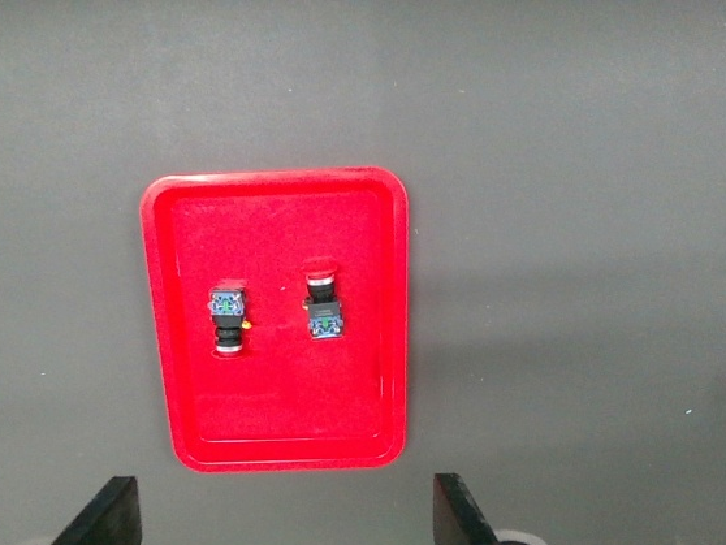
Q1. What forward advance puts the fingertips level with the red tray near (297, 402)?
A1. About 41.6 cm.

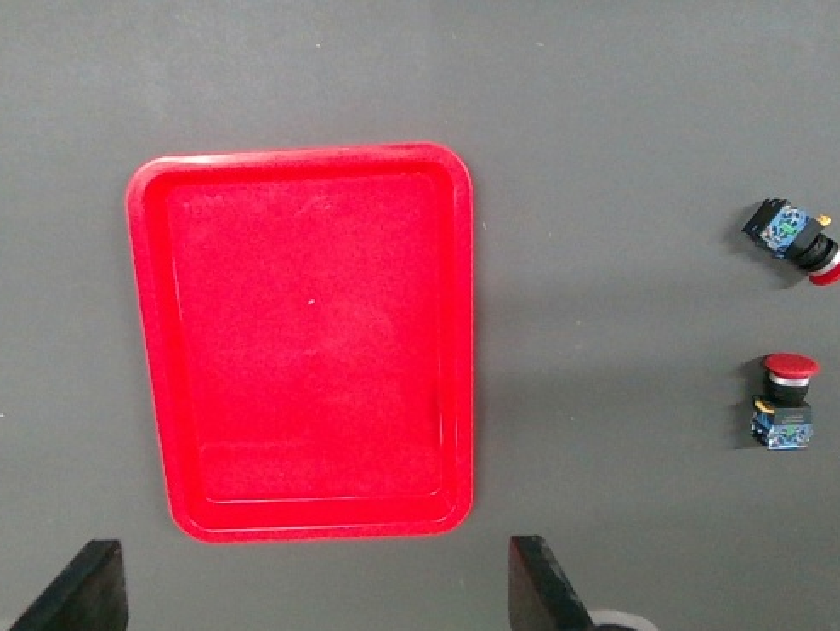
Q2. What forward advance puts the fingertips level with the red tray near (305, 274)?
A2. About 38.6 cm.

